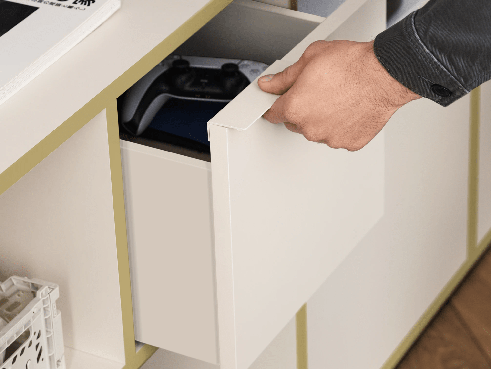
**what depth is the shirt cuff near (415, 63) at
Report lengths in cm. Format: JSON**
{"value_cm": 76.0}

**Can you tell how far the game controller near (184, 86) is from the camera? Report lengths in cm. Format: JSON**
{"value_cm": 89.4}

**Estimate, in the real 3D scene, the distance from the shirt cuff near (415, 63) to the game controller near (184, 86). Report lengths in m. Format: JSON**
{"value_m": 0.245}

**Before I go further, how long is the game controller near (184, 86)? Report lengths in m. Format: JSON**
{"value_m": 0.150}

